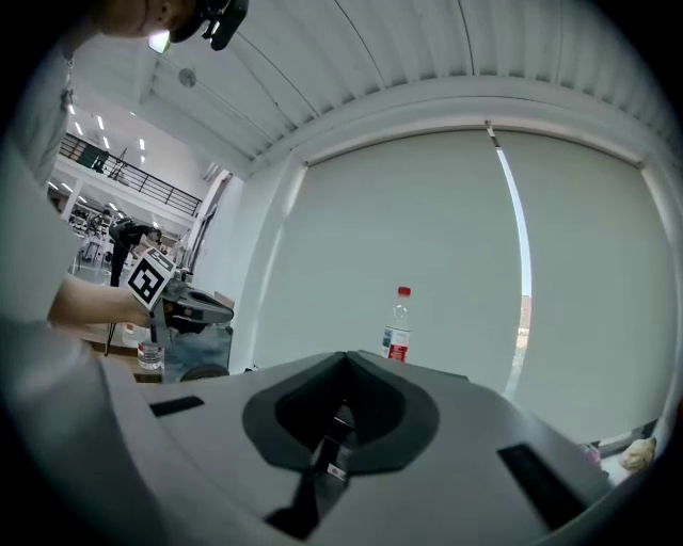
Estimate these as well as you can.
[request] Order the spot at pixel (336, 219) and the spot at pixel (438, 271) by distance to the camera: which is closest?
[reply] the spot at pixel (438, 271)
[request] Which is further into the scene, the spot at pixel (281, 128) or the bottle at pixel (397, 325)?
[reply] the spot at pixel (281, 128)
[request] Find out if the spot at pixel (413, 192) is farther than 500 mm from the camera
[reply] yes
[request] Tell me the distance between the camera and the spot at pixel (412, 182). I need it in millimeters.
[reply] approx. 925 mm
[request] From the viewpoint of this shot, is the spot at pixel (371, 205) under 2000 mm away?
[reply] yes
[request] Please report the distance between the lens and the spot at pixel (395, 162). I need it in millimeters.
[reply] approx. 1029 mm
